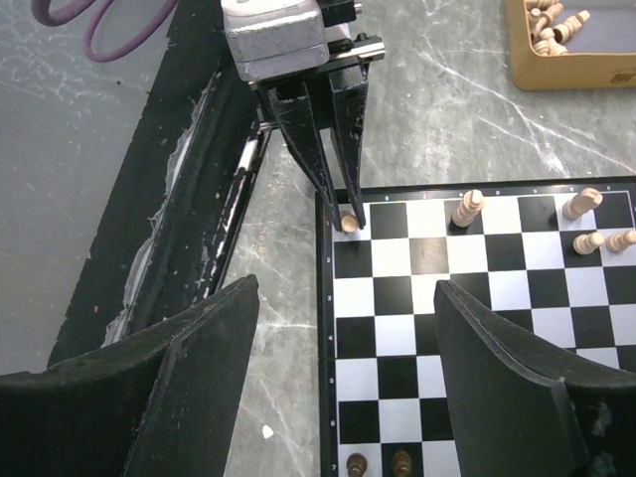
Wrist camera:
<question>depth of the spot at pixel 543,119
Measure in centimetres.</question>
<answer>about 38.2 centimeters</answer>
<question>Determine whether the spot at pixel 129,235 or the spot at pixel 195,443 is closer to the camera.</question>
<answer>the spot at pixel 195,443</answer>
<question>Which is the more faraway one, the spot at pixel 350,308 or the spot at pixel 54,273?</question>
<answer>the spot at pixel 54,273</answer>
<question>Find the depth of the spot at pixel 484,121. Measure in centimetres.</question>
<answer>about 38.9 centimeters</answer>
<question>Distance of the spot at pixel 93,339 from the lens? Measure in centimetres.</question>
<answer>about 38.6 centimeters</answer>
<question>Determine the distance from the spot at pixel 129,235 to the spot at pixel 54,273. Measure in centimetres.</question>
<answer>about 7.4 centimeters</answer>
